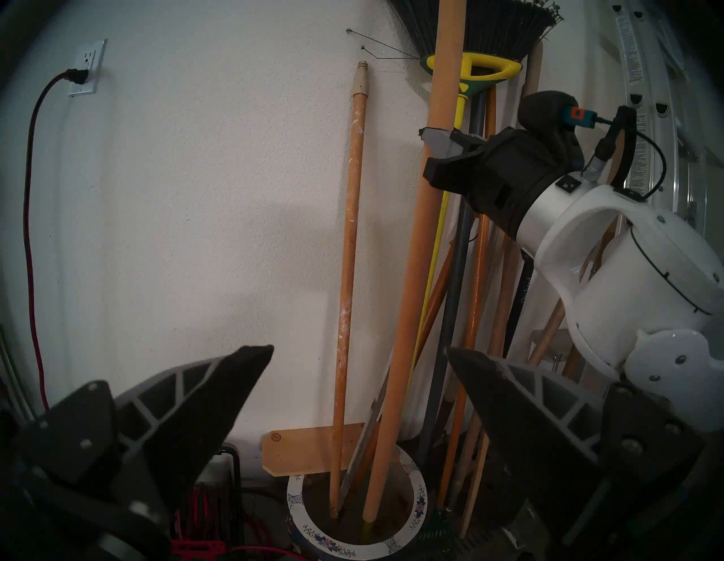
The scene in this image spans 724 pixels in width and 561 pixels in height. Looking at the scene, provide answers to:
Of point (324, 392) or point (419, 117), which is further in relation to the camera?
point (324, 392)

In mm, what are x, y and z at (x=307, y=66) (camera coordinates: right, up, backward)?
(-98, 394, -464)

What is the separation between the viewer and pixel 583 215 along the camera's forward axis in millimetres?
152

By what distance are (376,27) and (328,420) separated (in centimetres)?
97.9

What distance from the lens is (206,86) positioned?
431mm

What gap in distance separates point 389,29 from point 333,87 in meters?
0.17

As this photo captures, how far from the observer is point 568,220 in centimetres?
15.8

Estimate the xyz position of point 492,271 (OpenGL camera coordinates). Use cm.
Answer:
(32.9, 1.8, -66.6)

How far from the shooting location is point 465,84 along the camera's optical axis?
0.46 metres

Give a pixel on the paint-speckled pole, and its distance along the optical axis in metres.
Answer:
(349, 255), 0.528 metres

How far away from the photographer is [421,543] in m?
0.64

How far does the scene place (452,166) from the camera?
21.4 cm

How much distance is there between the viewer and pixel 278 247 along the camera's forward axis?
1.886 feet

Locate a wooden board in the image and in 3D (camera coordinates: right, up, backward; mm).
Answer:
(309, 450), at (-139, -474, -719)

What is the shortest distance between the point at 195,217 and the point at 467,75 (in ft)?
1.92

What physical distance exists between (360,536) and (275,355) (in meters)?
0.54

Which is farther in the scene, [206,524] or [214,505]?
[214,505]

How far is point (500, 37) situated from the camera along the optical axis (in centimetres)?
44.6

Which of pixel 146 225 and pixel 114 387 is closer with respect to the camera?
pixel 146 225

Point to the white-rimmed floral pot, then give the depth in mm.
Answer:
(418, 505), 632 mm
